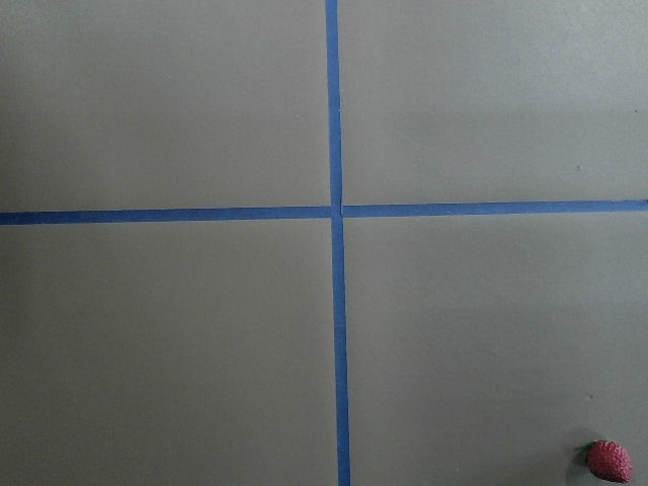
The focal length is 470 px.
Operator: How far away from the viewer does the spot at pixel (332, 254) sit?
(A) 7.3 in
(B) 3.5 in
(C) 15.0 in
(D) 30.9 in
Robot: C
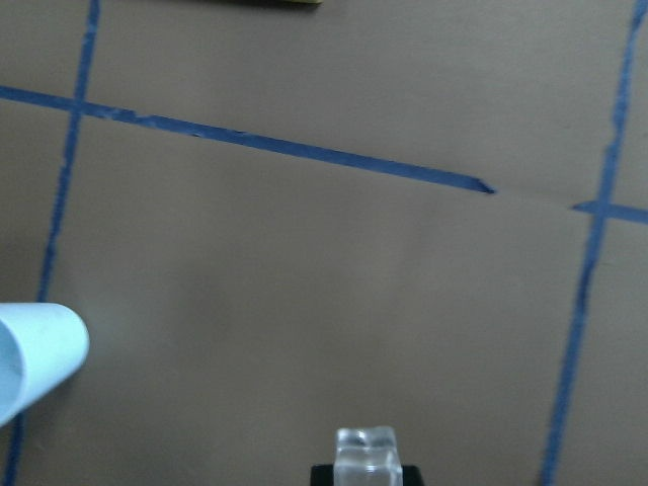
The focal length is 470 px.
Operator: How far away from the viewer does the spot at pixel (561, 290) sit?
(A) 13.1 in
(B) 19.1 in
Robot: A
